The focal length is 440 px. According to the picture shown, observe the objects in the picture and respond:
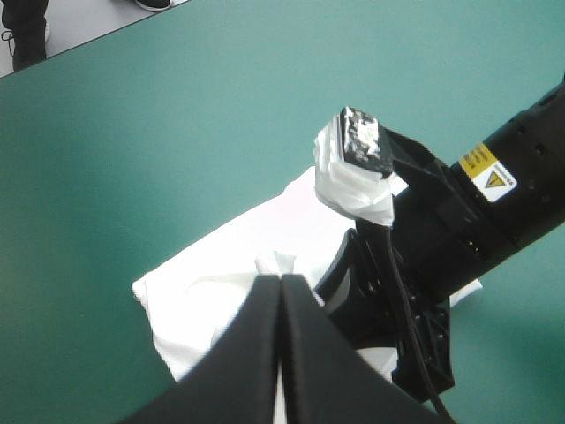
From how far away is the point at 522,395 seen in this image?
37.6 centimetres

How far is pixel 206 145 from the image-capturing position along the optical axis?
45.6 cm

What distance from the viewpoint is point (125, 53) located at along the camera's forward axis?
495 mm

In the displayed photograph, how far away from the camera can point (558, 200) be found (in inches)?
8.17

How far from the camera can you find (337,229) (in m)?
0.421

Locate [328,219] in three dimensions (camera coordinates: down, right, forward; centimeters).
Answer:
(2.8, 4.9, 42.4)

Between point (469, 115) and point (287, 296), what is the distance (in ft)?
1.417

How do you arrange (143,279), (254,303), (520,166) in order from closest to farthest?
(254,303) → (520,166) → (143,279)

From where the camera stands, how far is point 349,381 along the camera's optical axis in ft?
0.227

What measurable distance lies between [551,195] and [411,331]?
0.304ft

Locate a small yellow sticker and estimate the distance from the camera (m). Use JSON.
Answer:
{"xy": [488, 171], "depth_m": 0.226}

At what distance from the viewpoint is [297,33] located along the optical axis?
505 millimetres

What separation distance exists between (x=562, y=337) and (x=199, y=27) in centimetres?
48.3

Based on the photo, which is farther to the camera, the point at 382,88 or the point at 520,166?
the point at 382,88

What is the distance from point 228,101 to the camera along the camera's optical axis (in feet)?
1.556

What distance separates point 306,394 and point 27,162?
467 millimetres

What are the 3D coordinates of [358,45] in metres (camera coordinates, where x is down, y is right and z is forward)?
(-0.165, 0.091, 0.500)

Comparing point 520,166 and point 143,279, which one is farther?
point 143,279
